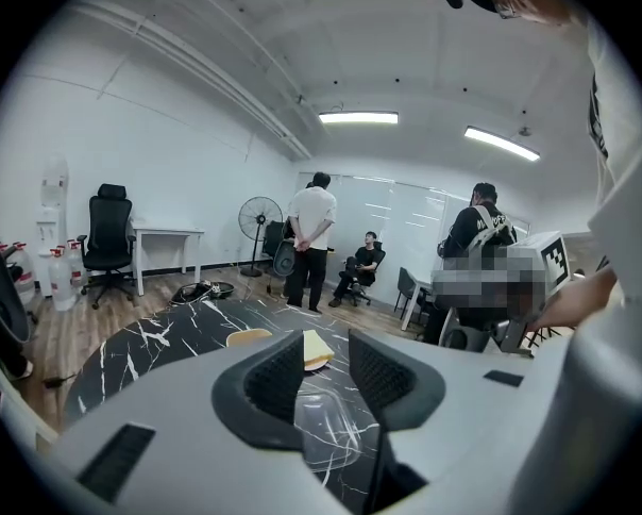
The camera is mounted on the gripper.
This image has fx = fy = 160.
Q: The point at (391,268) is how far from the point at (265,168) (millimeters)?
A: The point at (265,168) and the point at (391,268) sit about 3262 mm from each other.
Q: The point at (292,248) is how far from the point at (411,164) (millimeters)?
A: The point at (411,164) and the point at (292,248) sit about 2925 mm from each other.
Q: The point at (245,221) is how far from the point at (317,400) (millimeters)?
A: The point at (317,400) and the point at (245,221) sit about 2825 mm from each other.
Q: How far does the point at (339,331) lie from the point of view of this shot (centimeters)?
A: The point at (339,331) is at a depth of 54.5 cm.
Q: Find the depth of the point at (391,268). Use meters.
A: The point at (391,268) has a depth from the camera of 2.988 m.
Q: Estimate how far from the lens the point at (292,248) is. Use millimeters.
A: The point at (292,248) has a depth from the camera of 1951 mm.
